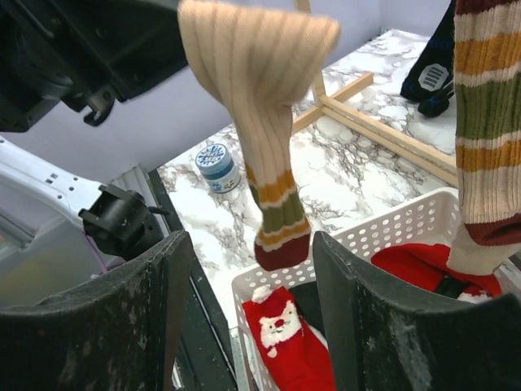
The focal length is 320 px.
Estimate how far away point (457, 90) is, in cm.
16.0
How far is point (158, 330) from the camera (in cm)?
10.2
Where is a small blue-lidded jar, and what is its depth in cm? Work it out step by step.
Position in the image: (217, 166)
Edge pixels: (207, 147), (229, 191)
Span in the image = sqrt((229 - 207)**2 + (191 - 147)**2) = 49 px
Actual span ~ 9.3 cm
Distance = focal length * actual span / span in the image = 320 * 9.3 / 49 = 60.7 cm
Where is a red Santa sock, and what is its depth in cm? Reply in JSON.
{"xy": [281, 334], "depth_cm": 36.9}
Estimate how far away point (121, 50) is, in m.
0.19
